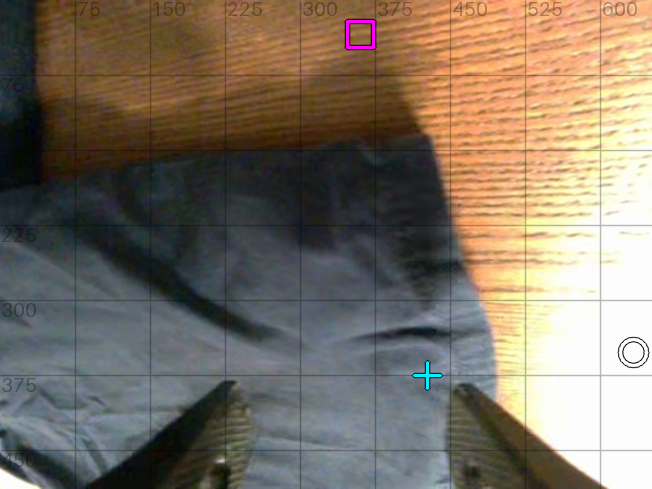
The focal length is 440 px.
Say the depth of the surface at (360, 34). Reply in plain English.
The z-distance from the camera to the surface at (360, 34) is 4.5 in.
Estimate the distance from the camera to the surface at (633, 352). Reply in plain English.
The distance between the lens and the surface at (633, 352) is 5.0 in.
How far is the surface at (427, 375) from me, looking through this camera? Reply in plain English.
The distance from the camera to the surface at (427, 375) is 6.0 in.
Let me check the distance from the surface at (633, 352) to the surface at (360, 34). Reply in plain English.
The surface at (360, 34) lies at a distance from the surface at (633, 352) of about 4.8 in.
